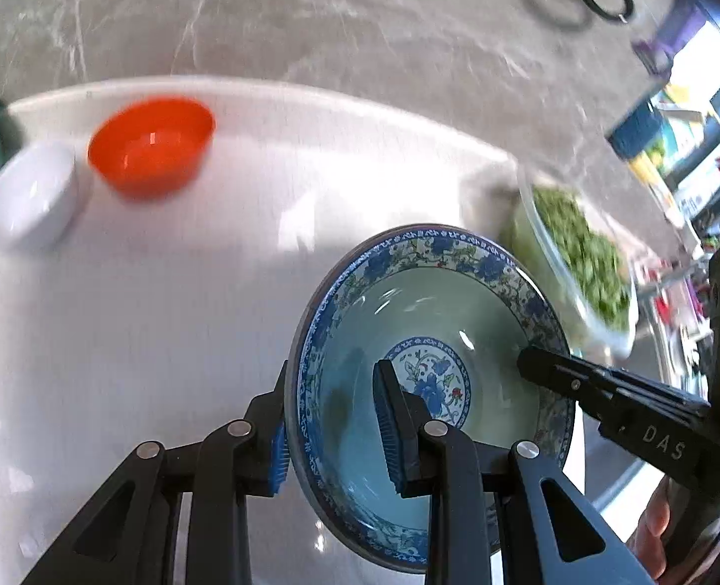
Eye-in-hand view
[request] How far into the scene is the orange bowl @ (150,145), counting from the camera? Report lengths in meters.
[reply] roughly 0.202 m
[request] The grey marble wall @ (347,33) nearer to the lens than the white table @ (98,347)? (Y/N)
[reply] N
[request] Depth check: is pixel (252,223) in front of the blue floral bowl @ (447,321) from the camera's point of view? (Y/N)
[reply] N
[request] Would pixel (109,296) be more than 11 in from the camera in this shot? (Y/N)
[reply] N
